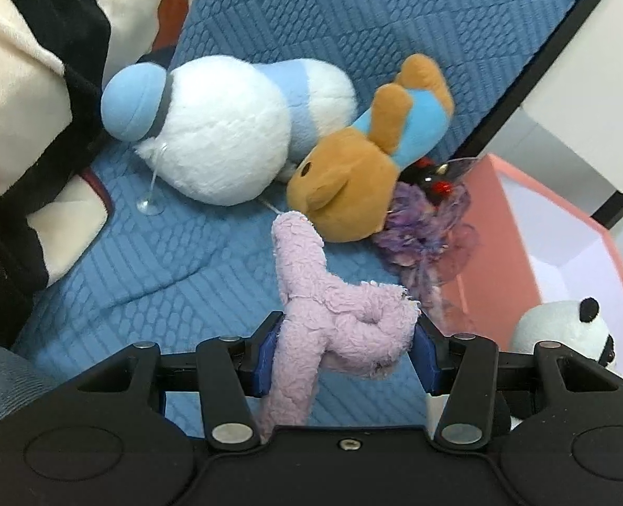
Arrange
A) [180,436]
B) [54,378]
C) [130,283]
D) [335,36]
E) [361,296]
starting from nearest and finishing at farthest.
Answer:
[180,436], [361,296], [54,378], [130,283], [335,36]

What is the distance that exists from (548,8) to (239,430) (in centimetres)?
45.3

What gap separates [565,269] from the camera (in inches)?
22.96

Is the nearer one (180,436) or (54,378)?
(180,436)

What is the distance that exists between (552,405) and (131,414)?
83mm

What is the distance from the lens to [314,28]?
0.359 meters

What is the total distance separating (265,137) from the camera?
31.1 centimetres

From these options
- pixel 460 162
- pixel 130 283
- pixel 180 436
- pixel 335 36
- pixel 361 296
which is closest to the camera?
pixel 180 436

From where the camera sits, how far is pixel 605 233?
0.520m

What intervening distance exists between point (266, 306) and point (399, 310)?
205 millimetres

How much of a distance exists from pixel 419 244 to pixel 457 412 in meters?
0.348

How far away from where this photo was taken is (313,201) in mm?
326

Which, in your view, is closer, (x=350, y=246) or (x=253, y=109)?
(x=253, y=109)

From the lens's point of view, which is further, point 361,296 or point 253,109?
point 253,109

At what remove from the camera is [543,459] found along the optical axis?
0.049 meters

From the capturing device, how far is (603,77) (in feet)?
1.147

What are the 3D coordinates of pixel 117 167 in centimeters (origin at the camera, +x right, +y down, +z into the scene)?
(-18.6, -7.9, 33.5)

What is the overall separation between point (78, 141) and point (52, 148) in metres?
0.037

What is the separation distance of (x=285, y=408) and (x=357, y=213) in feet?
0.787

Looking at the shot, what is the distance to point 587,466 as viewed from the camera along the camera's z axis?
1.75 inches

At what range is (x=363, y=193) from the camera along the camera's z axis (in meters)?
0.328

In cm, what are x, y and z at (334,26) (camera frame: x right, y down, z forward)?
(1.8, -23.2, 35.5)

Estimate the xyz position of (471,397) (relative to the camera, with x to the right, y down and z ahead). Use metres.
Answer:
(0.032, 0.030, 0.072)
